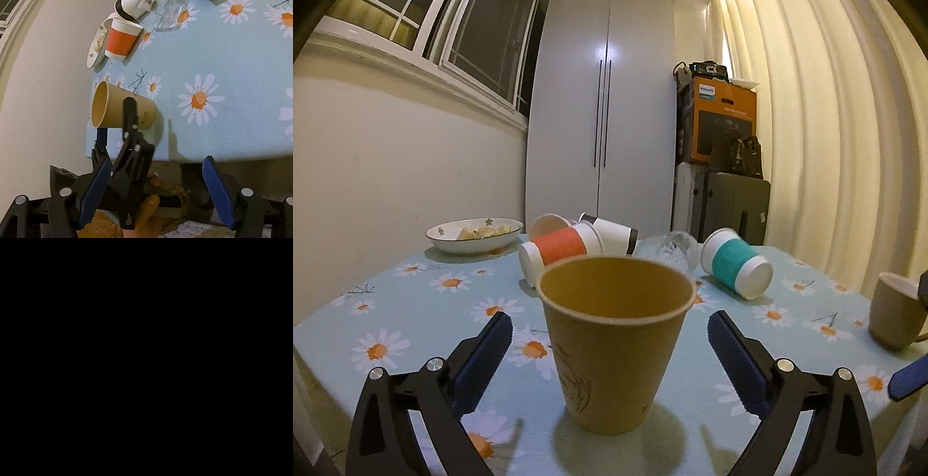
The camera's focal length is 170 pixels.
1. Give the 3D distance separating point (233, 64) and point (179, 103). In millimetres, please. Leave out the unit.
91
2. Give the 3D distance separating point (265, 214) and point (42, 136). In millimetres, please. Leave out the unit.
863
3. Give the 3D distance separating point (192, 5) and point (16, 110). In millimetres, please. Leave out the unit.
837
4. What distance is point (233, 64) from the camera at? In millimetres, please. Leave out the unit.
161
5. Is point (16, 110) nearer to the camera than point (265, 214), or the other way round?
point (265, 214)
6. Could you estimate how far point (192, 5) is from the camera? In millimetres, please. Leave out the unit.
226
7. How far is point (71, 109) from me, looking through this camera? In millimetres, please. Leave out the unit.
819
